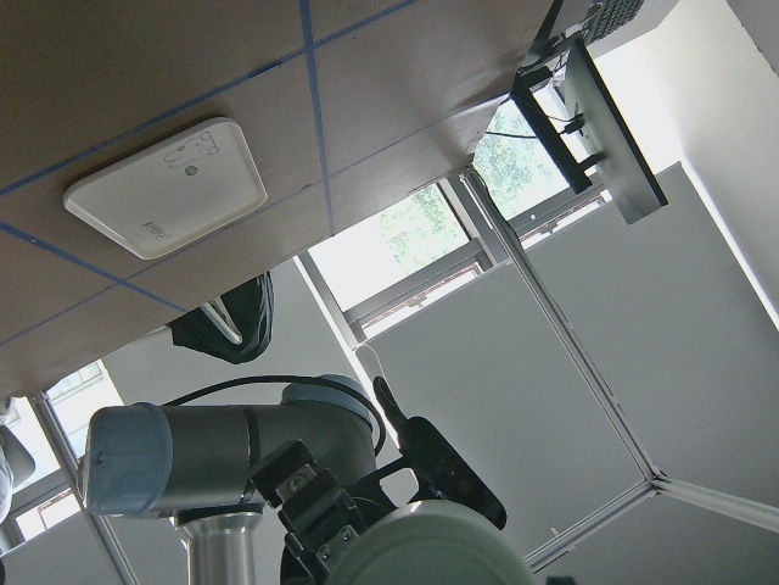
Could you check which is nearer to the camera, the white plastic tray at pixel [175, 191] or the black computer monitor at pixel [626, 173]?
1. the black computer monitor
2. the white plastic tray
2

